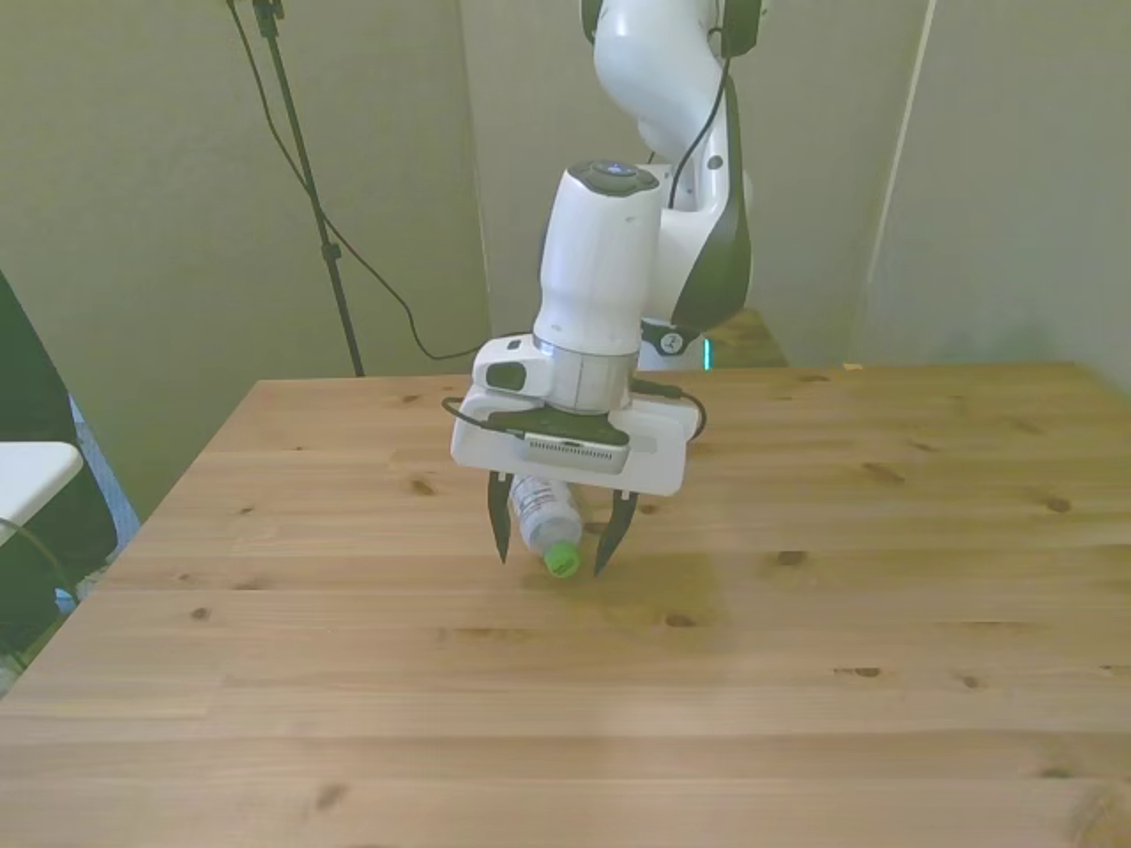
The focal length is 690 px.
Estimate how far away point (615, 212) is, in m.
0.484
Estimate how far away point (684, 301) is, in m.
0.581
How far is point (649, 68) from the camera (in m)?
0.634
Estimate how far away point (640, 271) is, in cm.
50.7
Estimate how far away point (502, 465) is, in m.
0.597
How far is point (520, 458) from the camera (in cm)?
59.0
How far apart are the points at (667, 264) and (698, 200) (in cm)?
10.4
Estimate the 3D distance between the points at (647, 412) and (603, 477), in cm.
7.0
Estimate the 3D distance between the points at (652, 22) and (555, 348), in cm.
33.5
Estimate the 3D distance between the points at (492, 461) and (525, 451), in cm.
3.1
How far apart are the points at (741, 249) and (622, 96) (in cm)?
22.0
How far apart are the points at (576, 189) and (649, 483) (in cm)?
24.6
